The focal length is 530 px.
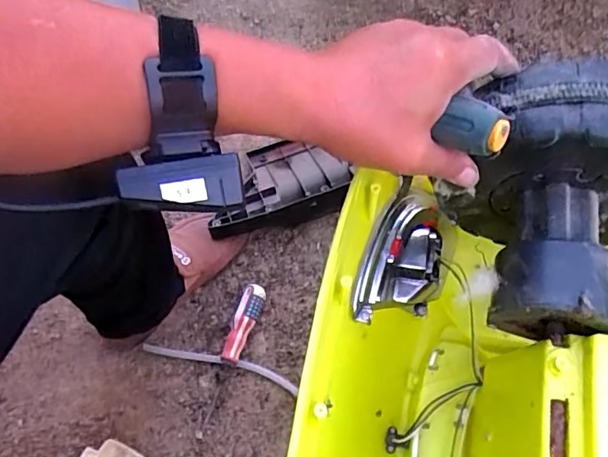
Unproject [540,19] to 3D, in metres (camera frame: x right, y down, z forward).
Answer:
(0.397, -0.351, 0.882)

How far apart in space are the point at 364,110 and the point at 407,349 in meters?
0.274

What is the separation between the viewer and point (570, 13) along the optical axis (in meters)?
0.884

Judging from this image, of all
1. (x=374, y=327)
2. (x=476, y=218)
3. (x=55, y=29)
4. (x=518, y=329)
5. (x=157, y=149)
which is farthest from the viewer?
(x=374, y=327)

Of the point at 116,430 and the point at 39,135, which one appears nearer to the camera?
the point at 39,135

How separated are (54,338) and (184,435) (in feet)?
0.789

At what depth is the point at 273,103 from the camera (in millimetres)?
288

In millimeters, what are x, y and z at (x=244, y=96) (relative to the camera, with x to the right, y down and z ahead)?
(-32, -72, 287)

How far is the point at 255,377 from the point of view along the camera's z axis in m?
0.718

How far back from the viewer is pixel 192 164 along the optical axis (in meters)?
0.296

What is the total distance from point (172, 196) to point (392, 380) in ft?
0.910

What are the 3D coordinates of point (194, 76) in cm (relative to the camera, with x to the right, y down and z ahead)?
(-5.8, -8.1, 28.0)

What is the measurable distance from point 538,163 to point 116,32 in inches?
10.27

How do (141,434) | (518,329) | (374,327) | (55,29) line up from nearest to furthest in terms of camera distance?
(55,29) → (518,329) → (374,327) → (141,434)

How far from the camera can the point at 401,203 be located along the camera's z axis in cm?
45.2

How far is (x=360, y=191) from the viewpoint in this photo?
37.1cm

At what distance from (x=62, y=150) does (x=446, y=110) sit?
220 mm

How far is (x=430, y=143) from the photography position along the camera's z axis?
1.041 ft

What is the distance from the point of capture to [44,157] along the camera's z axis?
28.9 cm

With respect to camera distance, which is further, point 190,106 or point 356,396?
point 356,396

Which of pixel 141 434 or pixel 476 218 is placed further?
pixel 141 434

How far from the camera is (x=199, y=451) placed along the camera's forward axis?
68.8cm

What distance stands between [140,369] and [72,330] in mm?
120
